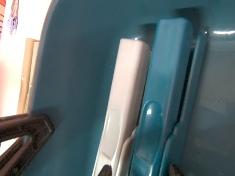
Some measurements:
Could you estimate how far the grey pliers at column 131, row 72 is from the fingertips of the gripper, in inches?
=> I estimate 2.5 in.
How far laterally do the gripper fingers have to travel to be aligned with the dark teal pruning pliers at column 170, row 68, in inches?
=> Estimate: 0.7 in right.
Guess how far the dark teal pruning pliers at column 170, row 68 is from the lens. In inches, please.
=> Its depth is about 3.9 in.
